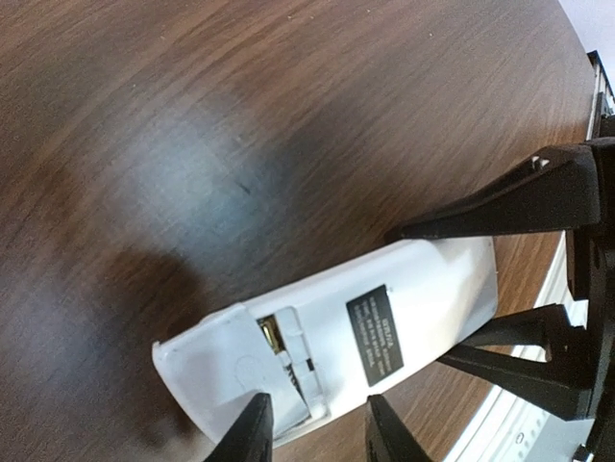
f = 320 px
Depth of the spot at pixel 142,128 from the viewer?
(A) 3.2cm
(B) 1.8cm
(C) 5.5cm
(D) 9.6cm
D
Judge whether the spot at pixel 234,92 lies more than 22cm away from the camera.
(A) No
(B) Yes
A
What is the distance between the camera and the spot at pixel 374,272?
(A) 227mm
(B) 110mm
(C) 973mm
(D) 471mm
B
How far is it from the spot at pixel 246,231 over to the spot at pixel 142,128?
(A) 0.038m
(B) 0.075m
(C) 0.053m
C
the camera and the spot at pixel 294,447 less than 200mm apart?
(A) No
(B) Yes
B
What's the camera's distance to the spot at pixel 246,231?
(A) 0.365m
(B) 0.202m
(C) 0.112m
C
